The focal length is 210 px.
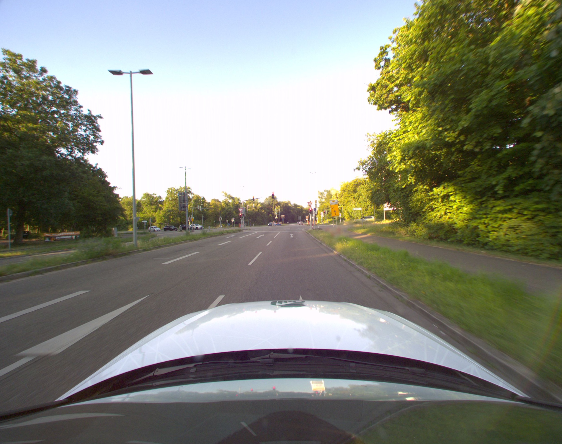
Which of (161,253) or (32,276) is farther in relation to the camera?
(161,253)

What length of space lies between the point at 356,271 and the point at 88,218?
35.8m

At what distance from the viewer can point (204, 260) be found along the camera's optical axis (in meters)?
8.39

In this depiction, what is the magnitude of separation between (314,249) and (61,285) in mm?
9065

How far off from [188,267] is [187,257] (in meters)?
2.20

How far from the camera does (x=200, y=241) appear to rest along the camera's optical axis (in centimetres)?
1720

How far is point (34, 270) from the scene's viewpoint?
655cm

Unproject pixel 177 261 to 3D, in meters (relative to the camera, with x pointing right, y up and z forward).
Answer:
(-4.30, -1.60, 8.39)

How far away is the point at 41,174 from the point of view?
20.2 m

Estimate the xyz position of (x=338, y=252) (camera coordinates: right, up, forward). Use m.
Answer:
(2.39, -1.37, 9.32)

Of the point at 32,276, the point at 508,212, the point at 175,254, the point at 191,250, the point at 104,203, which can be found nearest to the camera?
the point at 32,276

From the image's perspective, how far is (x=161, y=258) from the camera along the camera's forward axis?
9.00 m

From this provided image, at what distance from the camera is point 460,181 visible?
8.82 metres

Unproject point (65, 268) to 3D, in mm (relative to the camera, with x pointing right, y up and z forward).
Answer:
(-7733, -1669, 7415)

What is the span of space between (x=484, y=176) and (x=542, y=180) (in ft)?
5.21

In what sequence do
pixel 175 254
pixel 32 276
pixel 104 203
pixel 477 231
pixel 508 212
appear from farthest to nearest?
1. pixel 104 203
2. pixel 175 254
3. pixel 477 231
4. pixel 508 212
5. pixel 32 276

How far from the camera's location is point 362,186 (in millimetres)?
71103

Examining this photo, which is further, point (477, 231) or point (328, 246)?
point (328, 246)

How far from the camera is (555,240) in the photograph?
609 cm

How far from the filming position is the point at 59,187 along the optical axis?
19572 mm

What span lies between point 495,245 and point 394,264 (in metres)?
4.90

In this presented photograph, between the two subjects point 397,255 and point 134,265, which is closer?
point 397,255

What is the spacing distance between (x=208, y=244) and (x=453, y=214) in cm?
1432
